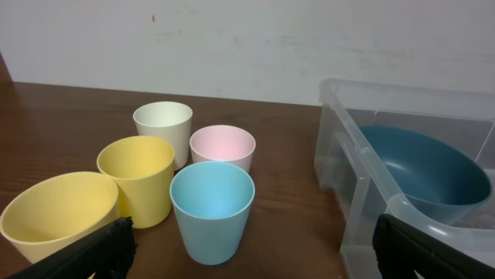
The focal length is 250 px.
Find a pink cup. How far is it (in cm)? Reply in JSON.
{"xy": [220, 142], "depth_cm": 36.9}
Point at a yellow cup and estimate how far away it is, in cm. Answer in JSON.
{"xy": [134, 160], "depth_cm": 31.3}
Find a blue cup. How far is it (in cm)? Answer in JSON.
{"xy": [212, 186], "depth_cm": 27.8}
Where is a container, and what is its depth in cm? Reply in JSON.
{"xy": [449, 115], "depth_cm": 37.5}
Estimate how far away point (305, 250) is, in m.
0.277
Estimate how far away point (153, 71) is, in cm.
57.4
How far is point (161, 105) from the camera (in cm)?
39.0
